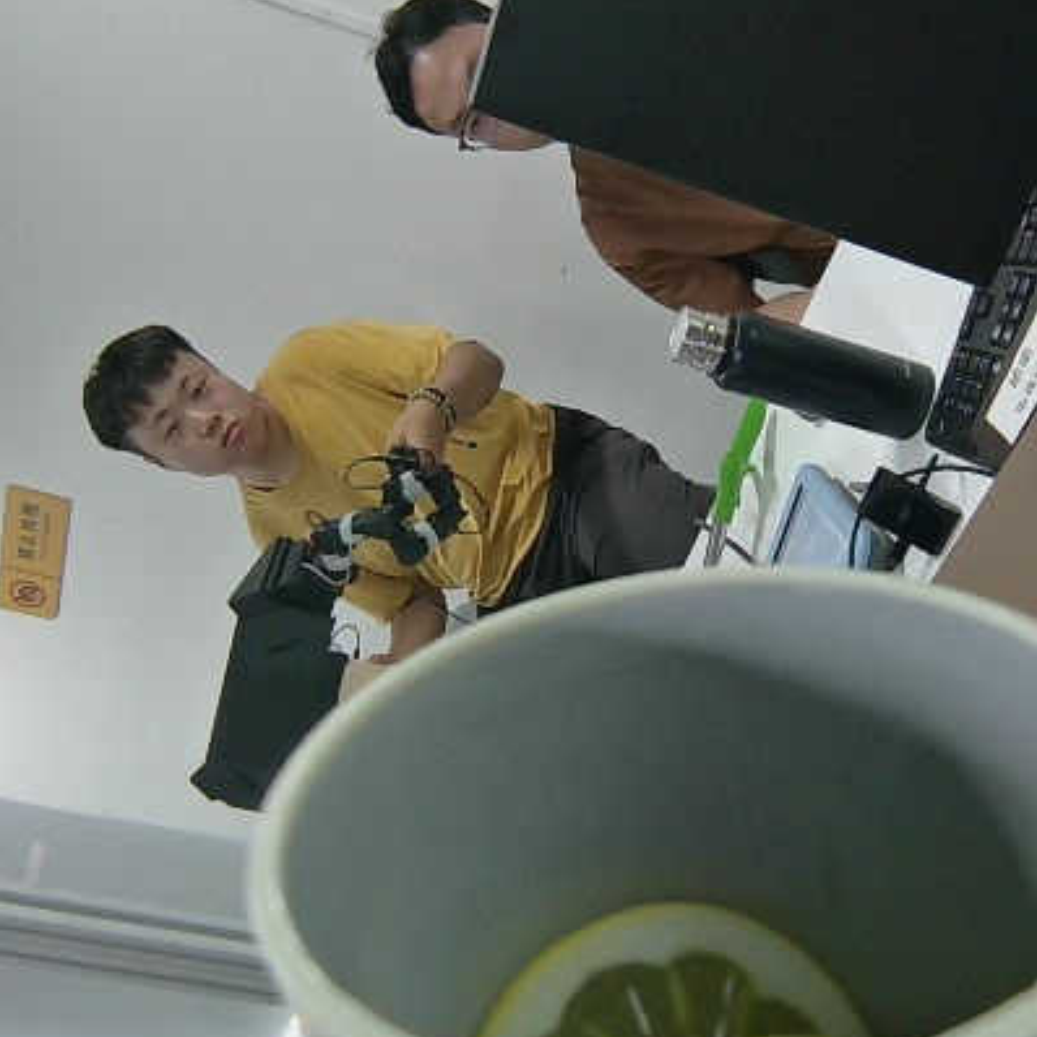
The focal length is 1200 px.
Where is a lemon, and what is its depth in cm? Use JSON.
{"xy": [670, 1004], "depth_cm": 14.9}
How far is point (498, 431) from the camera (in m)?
2.039
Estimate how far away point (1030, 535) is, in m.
0.655
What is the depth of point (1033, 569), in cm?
64.3
